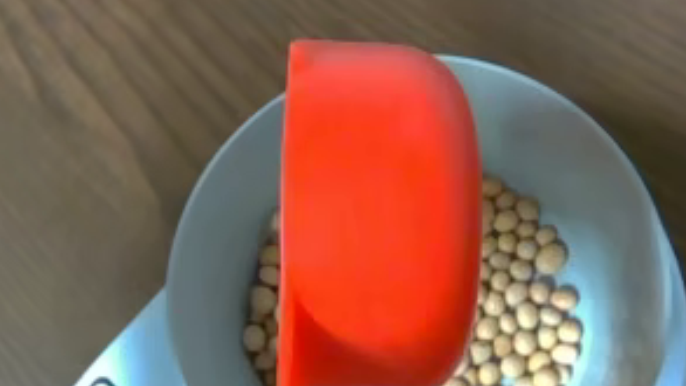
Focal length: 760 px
Relative to the camera, the spot at pixel (x=282, y=43) sits at a depth of thirty-one centimetres.
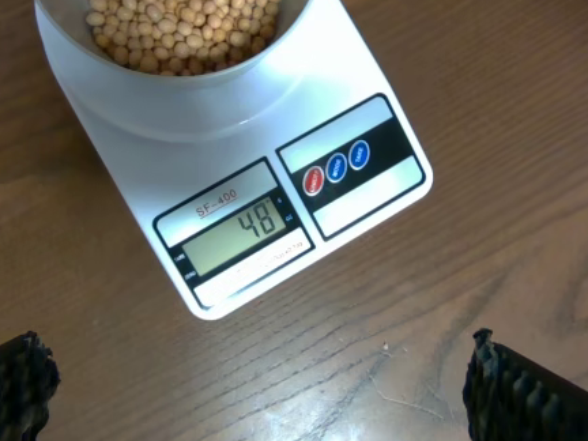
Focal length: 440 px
Relative to the camera, the spot at pixel (x=135, y=95) sits at a depth of eighteen centimetres.
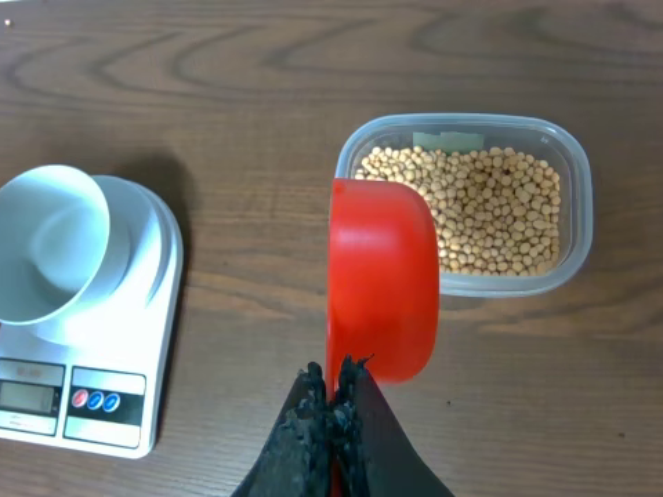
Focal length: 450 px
Relative to the camera, the spot at pixel (x=555, y=257) sits at a depth of twenty-eight centimetres.
